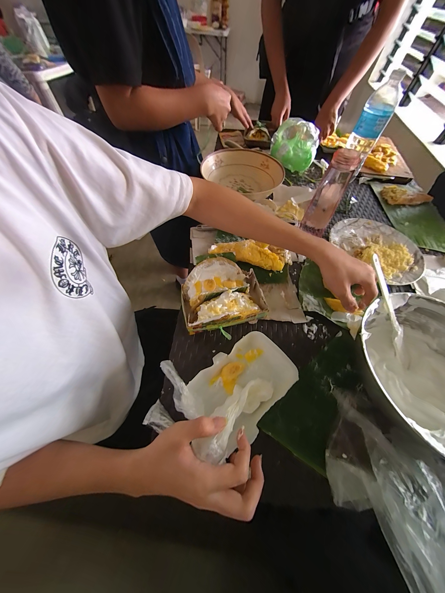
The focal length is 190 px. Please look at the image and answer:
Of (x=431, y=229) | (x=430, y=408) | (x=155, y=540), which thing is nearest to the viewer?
(x=430, y=408)

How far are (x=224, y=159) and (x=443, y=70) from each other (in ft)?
7.120

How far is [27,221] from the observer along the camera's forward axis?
0.638ft

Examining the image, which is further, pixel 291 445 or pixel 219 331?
pixel 219 331

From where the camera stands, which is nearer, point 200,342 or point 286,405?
point 286,405

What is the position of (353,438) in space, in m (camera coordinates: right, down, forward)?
(0.182, 0.198, 0.270)

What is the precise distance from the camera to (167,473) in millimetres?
228

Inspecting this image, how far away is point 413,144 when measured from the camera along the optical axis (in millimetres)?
1329

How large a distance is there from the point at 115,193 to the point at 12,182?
9.6 cm

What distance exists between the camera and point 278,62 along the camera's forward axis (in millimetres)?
747

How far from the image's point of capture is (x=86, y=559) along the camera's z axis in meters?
0.633

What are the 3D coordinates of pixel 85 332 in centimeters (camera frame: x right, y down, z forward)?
(-20.6, 5.4, 29.1)

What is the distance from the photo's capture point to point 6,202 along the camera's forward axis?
0.588 ft

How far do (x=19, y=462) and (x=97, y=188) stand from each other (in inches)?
14.93

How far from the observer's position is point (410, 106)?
1.642 m

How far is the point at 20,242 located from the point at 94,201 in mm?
95

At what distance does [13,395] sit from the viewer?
0.204 metres

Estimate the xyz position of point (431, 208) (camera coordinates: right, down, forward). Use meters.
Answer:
(0.691, -0.291, 0.640)

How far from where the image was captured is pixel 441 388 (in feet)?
1.044

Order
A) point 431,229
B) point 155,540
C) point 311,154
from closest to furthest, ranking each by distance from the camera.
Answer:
point 431,229, point 311,154, point 155,540

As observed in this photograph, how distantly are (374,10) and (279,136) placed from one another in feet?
1.890

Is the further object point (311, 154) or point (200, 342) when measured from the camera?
point (311, 154)

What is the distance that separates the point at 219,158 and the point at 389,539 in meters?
0.840
